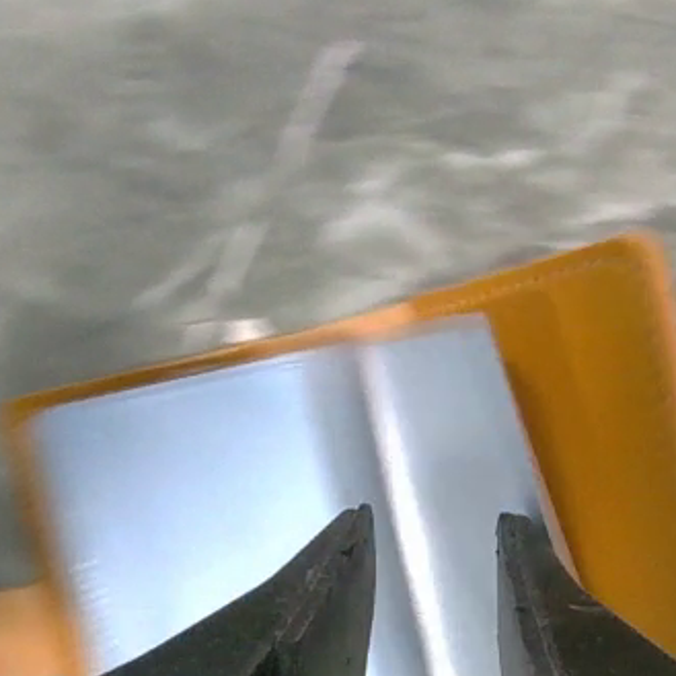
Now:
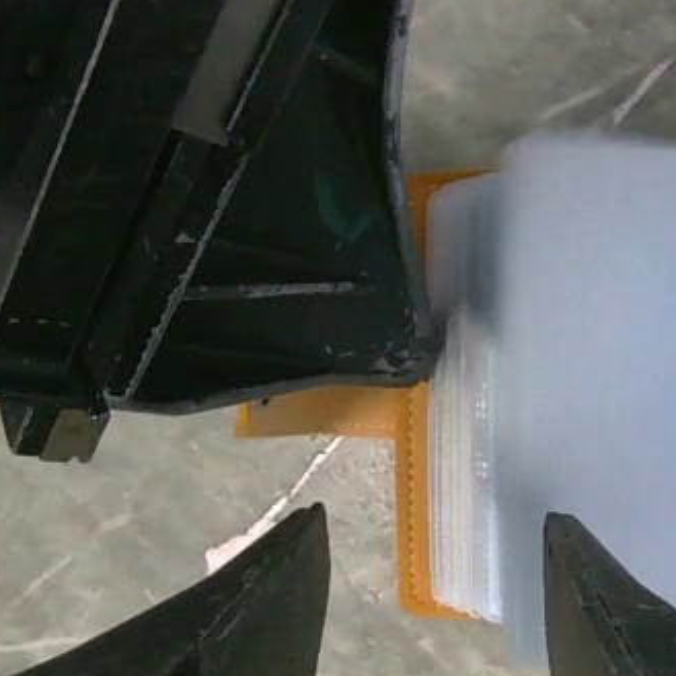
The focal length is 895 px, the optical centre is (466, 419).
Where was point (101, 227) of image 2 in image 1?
moved
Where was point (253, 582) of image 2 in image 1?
on the gripper
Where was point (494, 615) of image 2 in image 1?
out of view
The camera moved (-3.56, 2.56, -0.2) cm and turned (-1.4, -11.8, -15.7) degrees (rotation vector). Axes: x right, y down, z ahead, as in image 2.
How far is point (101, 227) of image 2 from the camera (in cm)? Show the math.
Match in image 1: it moved, so can't triangulate
Depth by eye ≈ 10.4 cm
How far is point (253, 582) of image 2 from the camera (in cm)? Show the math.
Match in image 1: it moves with the camera, so can't triangulate
Depth by eye ≈ 10.6 cm
